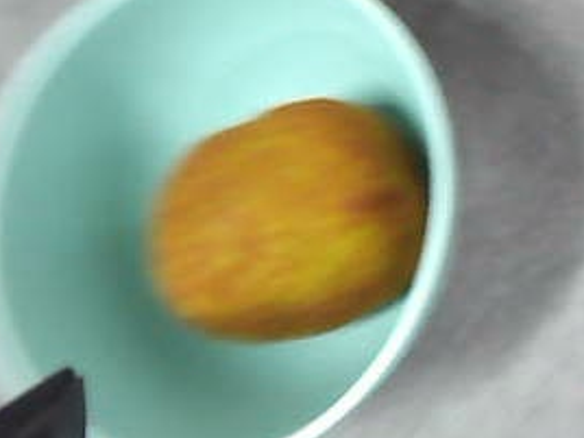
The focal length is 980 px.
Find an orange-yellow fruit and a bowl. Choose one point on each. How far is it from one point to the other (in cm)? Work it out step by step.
Orange-yellow fruit: pixel (290, 214), depth ~ 22.3 cm
Bowl: pixel (192, 44), depth ~ 25.8 cm
Gap in the image plane ~ 5.1 cm
Depth gap = 25.8 - 22.3 = 3.5 cm
Straight-line distance = sqrt(gap in the image plane**2 + depth gap**2) = sqrt(5.1**2 + 3.5**2) = 6.2 cm
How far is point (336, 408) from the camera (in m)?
0.199
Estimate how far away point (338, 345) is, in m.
0.259
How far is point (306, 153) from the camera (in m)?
0.228
